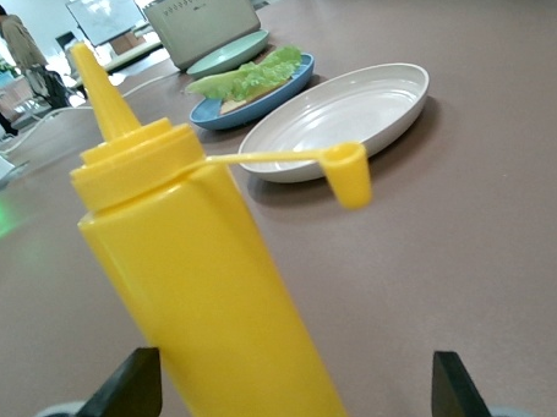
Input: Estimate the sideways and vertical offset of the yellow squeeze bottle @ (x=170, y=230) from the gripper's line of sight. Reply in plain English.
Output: Needs 3.2 centimetres to the left and 5.3 centimetres up to point at the yellow squeeze bottle @ (x=170, y=230).
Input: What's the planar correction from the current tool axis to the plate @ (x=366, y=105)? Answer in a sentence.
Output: The sideways and vertical offset from the gripper's axis to the plate @ (x=366, y=105) is 4.9 centimetres to the right and 10.9 centimetres up.
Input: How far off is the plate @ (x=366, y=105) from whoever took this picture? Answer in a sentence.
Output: It's roughly 49.2 centimetres from the lens.
